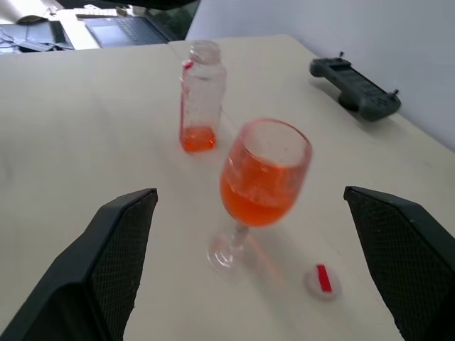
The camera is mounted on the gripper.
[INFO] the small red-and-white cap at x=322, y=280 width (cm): 3.8
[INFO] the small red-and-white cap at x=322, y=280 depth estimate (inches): 12.0
